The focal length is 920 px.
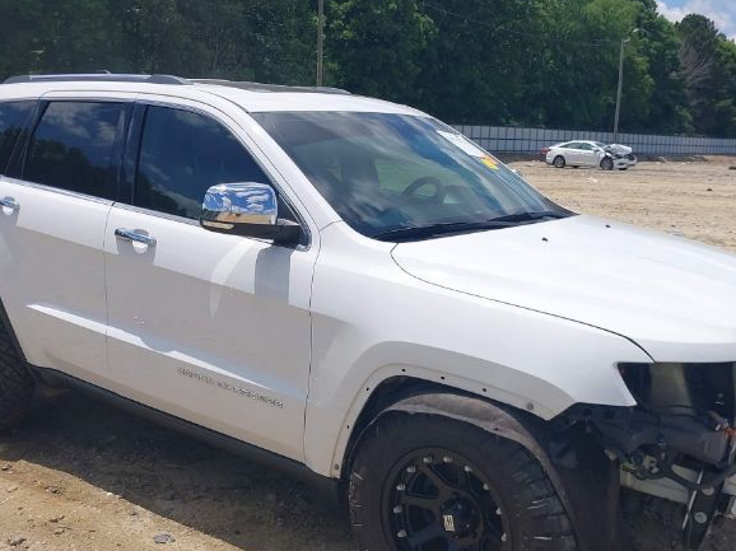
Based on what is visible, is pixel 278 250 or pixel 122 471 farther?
pixel 122 471

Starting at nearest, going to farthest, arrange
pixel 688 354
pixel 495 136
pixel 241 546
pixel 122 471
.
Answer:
pixel 688 354 < pixel 241 546 < pixel 122 471 < pixel 495 136

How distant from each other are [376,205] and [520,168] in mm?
43179

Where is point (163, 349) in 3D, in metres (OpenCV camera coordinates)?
(-0.90, 0.33, 4.05)

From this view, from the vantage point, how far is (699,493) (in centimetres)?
296

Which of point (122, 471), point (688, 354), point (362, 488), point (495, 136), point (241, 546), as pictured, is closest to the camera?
point (688, 354)

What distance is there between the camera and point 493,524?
3.12m

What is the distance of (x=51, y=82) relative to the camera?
5.03 meters

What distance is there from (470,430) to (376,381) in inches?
17.0

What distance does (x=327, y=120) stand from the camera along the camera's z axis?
4.22 metres

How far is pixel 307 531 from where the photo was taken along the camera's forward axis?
4.15m

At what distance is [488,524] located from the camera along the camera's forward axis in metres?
3.12

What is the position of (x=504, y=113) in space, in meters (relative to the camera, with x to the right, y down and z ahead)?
(11.07, -13.06, 74.21)

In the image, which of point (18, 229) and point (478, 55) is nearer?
point (18, 229)

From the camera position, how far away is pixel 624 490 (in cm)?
316

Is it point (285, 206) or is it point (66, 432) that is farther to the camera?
point (66, 432)

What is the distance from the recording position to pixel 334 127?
4174 millimetres

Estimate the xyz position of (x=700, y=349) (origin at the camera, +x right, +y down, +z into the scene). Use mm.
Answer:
(1053, 234, 2870)

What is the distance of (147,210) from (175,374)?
0.77 metres

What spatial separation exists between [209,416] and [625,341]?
6.15 ft

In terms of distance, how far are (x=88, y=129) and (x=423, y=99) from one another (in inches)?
2501

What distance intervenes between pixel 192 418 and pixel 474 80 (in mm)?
67551

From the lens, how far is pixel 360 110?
4480mm
